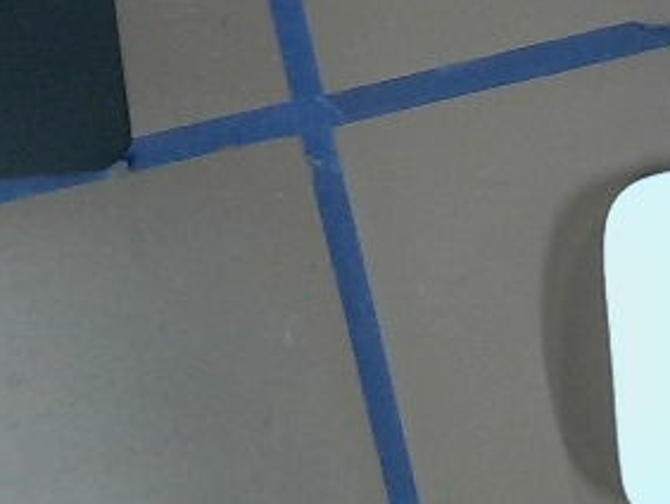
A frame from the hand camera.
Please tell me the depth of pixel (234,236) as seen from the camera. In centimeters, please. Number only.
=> 34.6
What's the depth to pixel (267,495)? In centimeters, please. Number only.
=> 35.9
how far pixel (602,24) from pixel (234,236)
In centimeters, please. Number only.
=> 13.0
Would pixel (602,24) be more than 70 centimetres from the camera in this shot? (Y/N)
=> N
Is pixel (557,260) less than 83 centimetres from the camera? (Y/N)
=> Y
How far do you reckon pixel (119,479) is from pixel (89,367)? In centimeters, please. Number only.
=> 3.8
